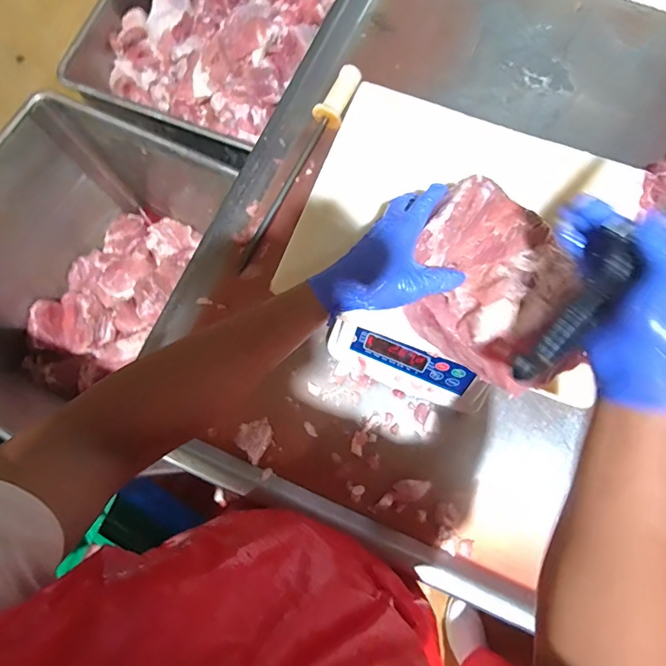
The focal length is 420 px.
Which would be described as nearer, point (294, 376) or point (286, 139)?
point (294, 376)

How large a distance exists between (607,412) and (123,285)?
49.05 inches

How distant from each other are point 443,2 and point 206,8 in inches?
22.61

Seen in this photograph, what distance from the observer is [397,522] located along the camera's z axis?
0.59m

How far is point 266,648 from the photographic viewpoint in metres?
0.25

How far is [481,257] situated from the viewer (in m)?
0.43

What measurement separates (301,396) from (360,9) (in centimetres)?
72.3

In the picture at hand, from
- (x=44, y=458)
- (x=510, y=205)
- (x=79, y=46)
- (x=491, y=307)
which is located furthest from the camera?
(x=79, y=46)

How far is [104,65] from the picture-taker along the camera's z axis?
106.8 cm

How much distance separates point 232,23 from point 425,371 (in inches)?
35.50

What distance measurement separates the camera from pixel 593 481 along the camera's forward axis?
30.0cm

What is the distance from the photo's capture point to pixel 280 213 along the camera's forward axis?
27.44 inches

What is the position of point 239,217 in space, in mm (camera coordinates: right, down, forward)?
(-151, -187, 688)

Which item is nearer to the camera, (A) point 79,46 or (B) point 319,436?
(B) point 319,436

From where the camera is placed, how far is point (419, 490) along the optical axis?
1.927ft

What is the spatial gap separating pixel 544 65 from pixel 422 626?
36.21 inches

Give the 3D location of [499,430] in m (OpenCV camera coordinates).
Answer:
(0.244, 0.143, 0.617)

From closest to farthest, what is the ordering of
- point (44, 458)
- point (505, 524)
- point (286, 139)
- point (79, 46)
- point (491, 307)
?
point (44, 458) < point (491, 307) < point (505, 524) < point (286, 139) < point (79, 46)

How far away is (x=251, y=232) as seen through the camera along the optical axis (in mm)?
684

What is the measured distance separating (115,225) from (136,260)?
169 mm

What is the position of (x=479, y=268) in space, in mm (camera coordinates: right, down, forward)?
(145, -63, 417)

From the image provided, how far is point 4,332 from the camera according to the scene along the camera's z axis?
3.597 feet

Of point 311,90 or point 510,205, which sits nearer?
point 510,205
